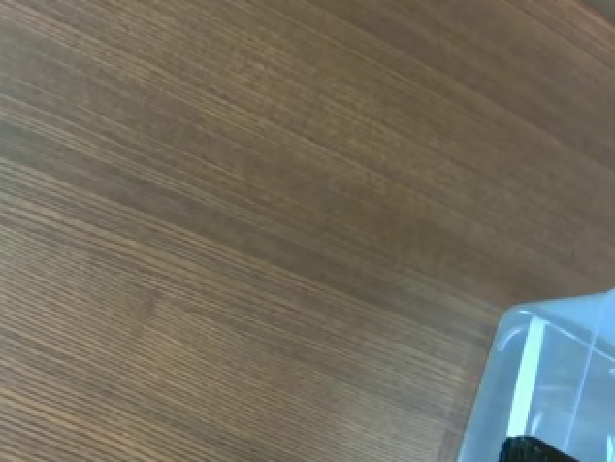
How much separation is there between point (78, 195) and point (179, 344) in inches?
3.16

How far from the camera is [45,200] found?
10.24 inches

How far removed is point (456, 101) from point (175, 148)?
16.6cm

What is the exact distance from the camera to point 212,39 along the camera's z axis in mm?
309

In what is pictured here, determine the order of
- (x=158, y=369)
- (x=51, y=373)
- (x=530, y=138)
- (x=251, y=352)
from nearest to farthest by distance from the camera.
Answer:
(x=51, y=373)
(x=158, y=369)
(x=251, y=352)
(x=530, y=138)

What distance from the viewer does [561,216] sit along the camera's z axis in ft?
1.276

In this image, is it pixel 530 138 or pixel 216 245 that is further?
pixel 530 138

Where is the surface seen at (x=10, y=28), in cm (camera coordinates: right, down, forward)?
(-13.2, -9.1, 26.6)

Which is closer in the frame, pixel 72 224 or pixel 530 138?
pixel 72 224

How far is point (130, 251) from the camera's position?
27.4 cm

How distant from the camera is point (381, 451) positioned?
0.313 m

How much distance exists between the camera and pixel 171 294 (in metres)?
0.279

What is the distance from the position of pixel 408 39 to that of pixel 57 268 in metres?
0.227

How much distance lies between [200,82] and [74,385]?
15.3cm

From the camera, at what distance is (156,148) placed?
0.287m

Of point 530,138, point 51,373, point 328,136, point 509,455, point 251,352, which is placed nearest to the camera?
point 509,455

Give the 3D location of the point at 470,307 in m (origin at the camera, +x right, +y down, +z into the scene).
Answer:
(0.084, 0.041, 0.350)

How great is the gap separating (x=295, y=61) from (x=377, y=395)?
173mm

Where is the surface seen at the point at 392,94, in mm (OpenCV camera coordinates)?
(44, -73, 351)

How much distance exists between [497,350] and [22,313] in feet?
0.796

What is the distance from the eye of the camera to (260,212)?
1.001 ft

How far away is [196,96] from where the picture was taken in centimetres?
30.0
